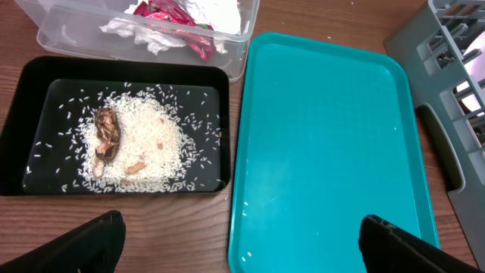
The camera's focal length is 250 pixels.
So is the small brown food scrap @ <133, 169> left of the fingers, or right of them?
Left.
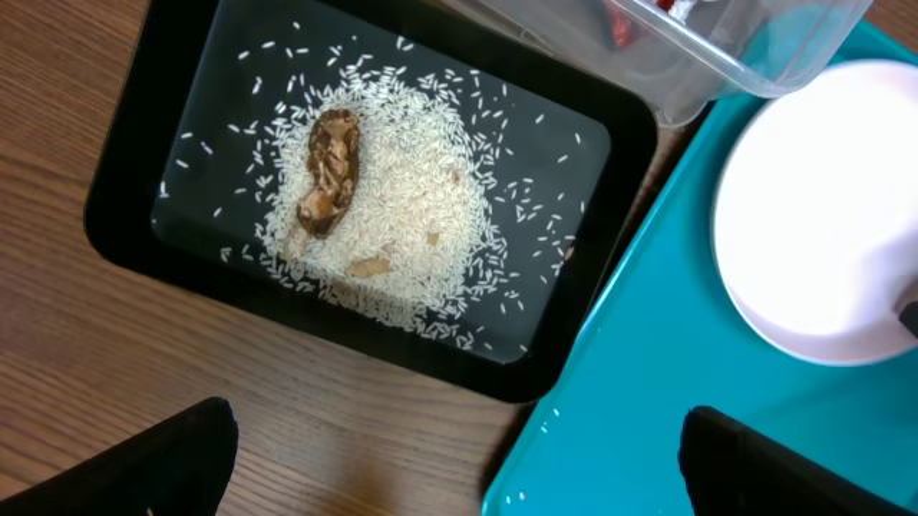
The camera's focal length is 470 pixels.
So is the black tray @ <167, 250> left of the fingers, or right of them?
Left.
